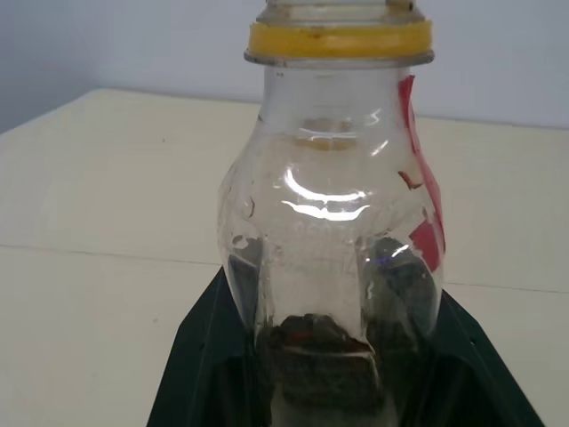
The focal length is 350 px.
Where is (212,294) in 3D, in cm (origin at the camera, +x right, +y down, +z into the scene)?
(-1.6, 1.7, 7.7)

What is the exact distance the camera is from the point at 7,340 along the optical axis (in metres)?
0.172

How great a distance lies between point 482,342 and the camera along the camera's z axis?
0.224 feet

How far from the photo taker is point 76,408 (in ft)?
0.479

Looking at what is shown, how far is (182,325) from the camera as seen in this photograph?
69mm

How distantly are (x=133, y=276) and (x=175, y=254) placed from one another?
3.0cm

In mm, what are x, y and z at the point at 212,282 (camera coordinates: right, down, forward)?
(-16, 15, 78)

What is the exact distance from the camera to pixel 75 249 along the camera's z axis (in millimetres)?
238

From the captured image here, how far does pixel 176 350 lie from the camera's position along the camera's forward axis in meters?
0.064

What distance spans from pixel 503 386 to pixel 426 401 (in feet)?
0.047

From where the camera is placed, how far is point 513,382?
0.061 meters

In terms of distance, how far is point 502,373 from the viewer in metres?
0.062

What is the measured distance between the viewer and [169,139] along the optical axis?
16.43 inches

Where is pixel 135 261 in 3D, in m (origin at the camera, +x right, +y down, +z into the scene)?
(-0.099, 0.030, 0.232)
